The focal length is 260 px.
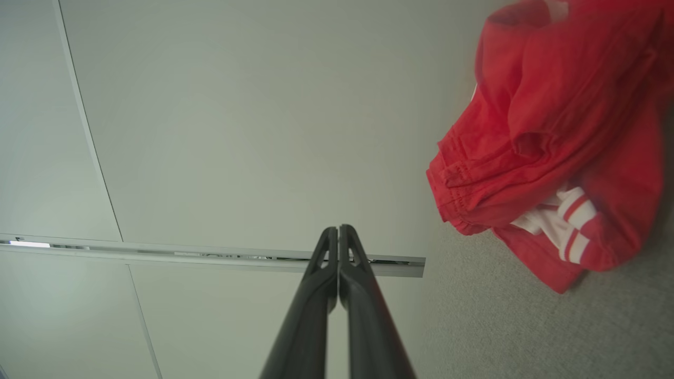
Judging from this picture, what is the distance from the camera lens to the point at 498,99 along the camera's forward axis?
0.180 metres

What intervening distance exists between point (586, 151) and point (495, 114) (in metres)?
0.083

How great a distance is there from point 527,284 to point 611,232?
3.80 inches

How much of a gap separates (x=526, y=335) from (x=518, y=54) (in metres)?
0.203

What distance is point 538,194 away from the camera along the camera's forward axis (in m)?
0.146

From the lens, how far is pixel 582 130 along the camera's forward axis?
121 mm

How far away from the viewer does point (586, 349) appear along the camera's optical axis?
0.144 meters

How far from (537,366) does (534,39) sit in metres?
0.219

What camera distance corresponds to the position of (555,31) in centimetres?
12.2

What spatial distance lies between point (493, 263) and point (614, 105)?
16.8 centimetres

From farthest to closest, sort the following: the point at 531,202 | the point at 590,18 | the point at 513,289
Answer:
1. the point at 513,289
2. the point at 531,202
3. the point at 590,18

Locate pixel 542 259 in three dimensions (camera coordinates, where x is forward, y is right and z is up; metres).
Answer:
(0.167, 0.137, -0.047)

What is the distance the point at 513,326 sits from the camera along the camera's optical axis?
0.211 m

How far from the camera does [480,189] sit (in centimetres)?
16.2

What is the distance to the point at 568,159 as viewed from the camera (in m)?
0.132

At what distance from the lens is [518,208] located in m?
0.157

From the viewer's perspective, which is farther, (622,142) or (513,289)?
(513,289)

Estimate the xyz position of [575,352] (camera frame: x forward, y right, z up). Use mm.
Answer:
(152, 150, -103)

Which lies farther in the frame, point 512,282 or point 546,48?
point 512,282

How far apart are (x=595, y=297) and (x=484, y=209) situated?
77 millimetres

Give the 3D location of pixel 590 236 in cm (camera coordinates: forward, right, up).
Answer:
(12.3, 12.7, -2.4)

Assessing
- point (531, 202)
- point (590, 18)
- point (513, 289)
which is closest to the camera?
point (590, 18)

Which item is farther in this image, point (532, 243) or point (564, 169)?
point (532, 243)
